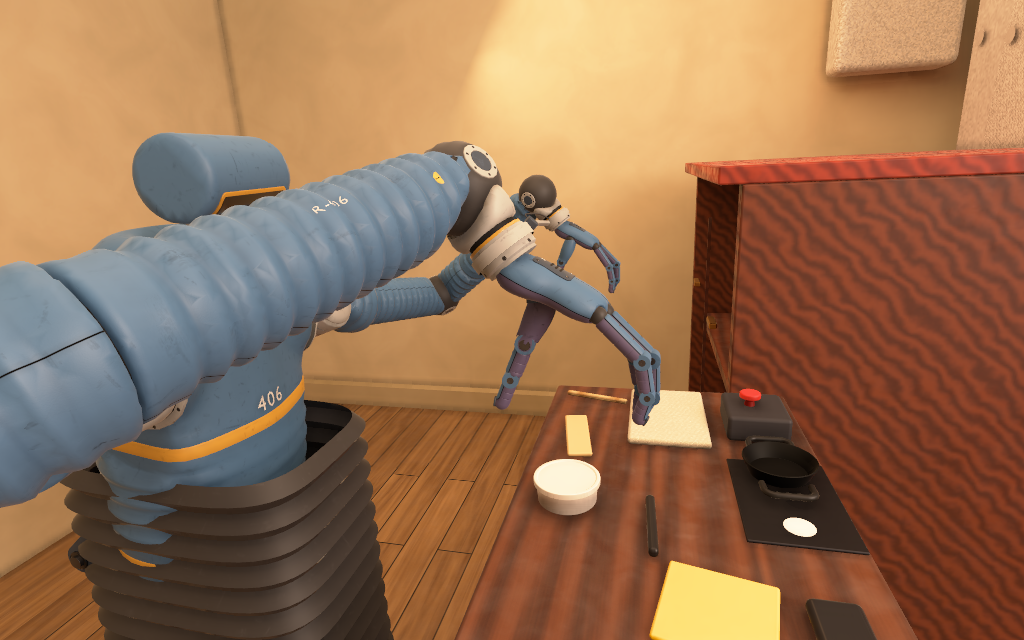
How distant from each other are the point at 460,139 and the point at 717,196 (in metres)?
1.267

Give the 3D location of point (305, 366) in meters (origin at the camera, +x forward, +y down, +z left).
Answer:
(3.346, 0.285, 1.266)

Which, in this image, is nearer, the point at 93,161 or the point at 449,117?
the point at 93,161

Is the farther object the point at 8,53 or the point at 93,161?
the point at 93,161

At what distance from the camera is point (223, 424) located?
0.803 meters

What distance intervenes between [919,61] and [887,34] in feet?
0.522

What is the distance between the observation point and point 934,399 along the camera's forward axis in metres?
1.197

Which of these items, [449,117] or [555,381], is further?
[555,381]

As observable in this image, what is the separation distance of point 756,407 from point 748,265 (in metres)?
0.345

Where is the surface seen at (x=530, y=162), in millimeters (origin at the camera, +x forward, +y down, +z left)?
(2687, -776, -91)

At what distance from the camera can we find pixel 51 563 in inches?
78.43

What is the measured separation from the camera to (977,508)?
123.9 centimetres

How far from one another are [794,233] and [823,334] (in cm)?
23.8

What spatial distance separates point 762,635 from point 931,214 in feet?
3.117

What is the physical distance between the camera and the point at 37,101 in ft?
6.629

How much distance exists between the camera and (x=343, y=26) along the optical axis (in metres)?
2.723

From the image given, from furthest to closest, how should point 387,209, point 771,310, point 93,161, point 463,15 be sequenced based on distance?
point 463,15 > point 93,161 > point 771,310 > point 387,209

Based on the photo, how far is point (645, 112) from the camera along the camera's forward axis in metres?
2.503

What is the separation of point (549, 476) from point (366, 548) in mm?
382

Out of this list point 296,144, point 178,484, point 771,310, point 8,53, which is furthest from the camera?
point 296,144

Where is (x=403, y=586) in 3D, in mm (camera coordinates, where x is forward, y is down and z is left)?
(1795, 877, 357)

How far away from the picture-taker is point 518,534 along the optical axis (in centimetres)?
78.7

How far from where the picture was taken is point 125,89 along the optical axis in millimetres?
2357
